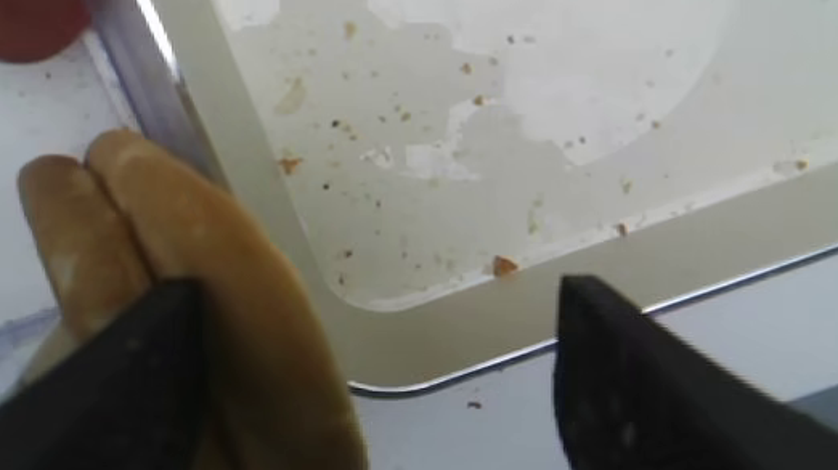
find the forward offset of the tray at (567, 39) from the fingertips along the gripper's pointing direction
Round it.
About 0.09 metres, forward only.
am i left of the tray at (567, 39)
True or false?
true
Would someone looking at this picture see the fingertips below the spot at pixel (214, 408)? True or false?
False.
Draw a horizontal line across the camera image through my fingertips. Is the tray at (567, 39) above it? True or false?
True.
